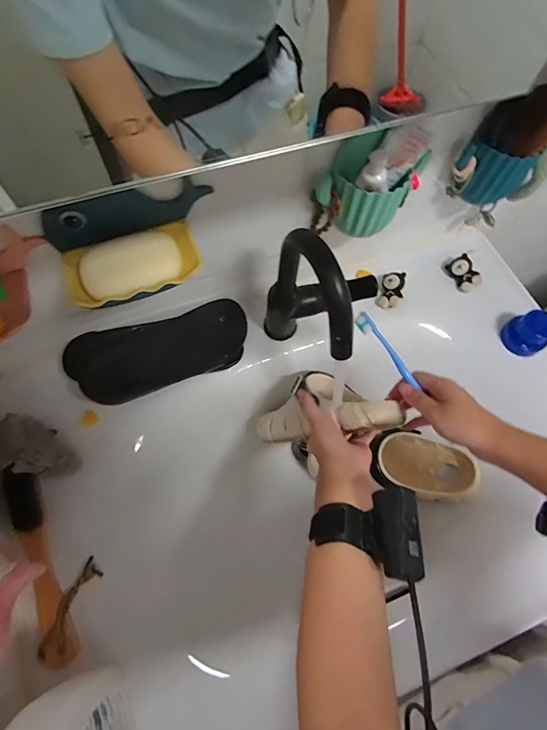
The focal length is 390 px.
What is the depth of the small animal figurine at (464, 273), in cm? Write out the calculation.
Endpoints: (452, 259), (473, 289)
Real size: about 5.9 cm
Size in the image = sqrt((473 - 452)^2 + (289 - 259)^2) = 37 px
Distance = focal length * real size / size in the image = 390 * 5.9 / 37 = 62.2 cm
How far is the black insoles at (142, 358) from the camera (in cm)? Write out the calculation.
Endpoints: (66, 375), (247, 330)
Real size: about 25.1 cm
Size in the image = sqrt((247 - 66)^2 + (375 - 330)^2) = 187 px
Distance = focal length * real size / size in the image = 390 * 25.1 / 187 = 52.3 cm
